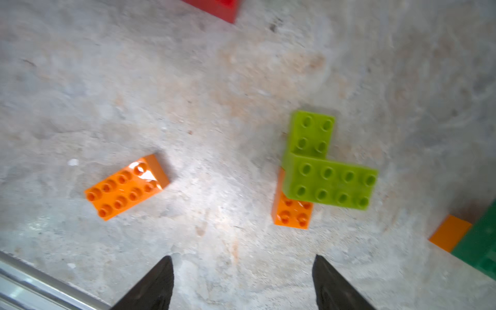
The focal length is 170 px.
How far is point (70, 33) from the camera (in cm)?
15.0
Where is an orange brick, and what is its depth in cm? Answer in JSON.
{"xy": [447, 234], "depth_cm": 17.2}
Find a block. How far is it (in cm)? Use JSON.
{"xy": [142, 180], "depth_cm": 15.2}
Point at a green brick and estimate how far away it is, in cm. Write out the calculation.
Pixel: (319, 181)
Edge pixels: (285, 174), (372, 191)
Apparent size = sqrt((372 - 285)**2 + (191 - 174)**2) = 89 px
Physical size ~ 6.7 cm
Depth = focal length * physical size / apparent size = 170 * 6.7 / 89 = 12.8 cm
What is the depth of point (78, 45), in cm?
15.1
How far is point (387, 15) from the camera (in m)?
0.147
